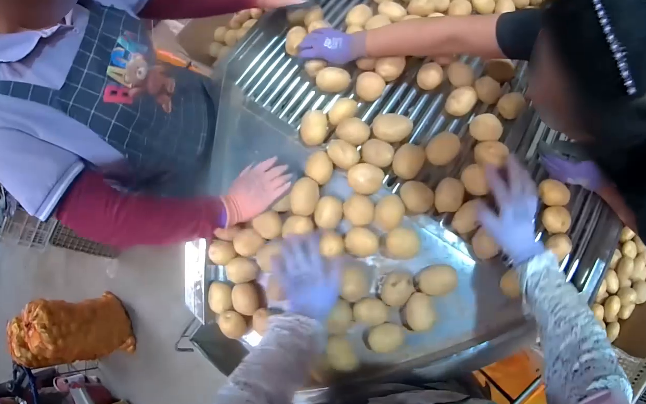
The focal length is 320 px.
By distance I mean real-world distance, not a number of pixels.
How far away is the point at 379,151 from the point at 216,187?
0.373m

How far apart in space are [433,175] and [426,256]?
160 millimetres

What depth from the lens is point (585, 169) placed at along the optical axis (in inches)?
17.48

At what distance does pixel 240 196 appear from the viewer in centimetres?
57.4

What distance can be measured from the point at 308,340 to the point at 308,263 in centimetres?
14.2

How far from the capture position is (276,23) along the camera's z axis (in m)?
0.752

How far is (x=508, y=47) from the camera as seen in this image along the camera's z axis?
42.2 cm

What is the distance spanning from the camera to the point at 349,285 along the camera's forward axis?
1.840 feet

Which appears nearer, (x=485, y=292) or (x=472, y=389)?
(x=472, y=389)

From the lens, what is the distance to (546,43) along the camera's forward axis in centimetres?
21.9

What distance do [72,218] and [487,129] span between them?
2.405 ft

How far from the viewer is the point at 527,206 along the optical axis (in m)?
0.457

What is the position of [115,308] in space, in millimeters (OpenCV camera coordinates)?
(-1071, 597, 1357)

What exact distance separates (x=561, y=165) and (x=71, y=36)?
2.831ft

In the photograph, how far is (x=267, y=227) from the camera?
641 mm

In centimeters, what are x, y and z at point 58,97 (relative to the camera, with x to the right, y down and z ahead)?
(-36.9, -12.7, 31.2)

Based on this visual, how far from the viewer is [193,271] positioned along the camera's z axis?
0.631 metres

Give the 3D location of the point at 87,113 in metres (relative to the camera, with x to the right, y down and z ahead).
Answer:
(-0.339, -0.112, 0.354)

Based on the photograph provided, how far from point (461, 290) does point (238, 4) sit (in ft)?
2.473
